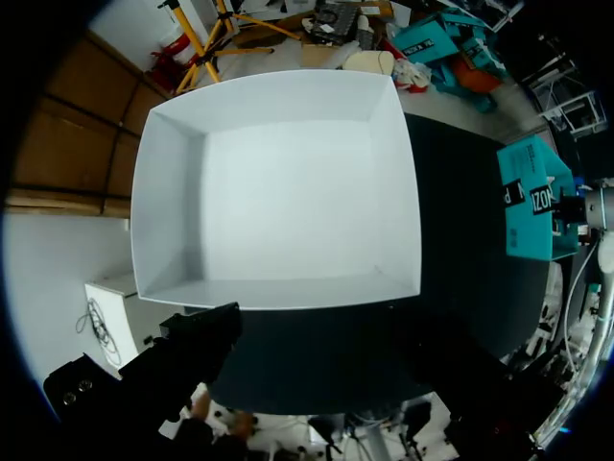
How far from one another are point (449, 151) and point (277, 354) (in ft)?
1.838

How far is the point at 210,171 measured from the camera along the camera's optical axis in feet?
1.108

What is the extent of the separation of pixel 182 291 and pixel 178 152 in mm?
260

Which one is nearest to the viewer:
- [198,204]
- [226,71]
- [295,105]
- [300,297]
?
[300,297]

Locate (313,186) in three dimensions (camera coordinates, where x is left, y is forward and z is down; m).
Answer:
(-0.001, 0.341, -0.084)

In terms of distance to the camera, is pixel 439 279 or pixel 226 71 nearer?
pixel 439 279

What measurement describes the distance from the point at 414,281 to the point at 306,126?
315 mm

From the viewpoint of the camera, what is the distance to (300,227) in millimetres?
342

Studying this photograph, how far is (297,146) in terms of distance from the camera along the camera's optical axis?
0.339 m

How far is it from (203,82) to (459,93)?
2.088 meters

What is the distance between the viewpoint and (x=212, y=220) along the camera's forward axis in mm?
340

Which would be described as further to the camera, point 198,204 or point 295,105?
point 198,204

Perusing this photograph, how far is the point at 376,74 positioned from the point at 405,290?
0.941 ft

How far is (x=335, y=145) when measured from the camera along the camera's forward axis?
0.339 metres

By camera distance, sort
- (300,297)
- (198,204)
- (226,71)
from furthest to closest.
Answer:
(226,71) > (198,204) > (300,297)

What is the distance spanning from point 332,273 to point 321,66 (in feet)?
4.701

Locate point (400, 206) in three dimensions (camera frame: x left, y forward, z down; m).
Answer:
(-0.115, 0.247, -0.039)

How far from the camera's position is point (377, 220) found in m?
0.343

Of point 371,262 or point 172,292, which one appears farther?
point 371,262

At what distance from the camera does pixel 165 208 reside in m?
0.280

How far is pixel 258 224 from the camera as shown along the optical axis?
0.341 m

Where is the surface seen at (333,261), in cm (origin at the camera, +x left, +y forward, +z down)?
(-3.5, 34.4, 4.4)

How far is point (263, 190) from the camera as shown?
0.340 metres
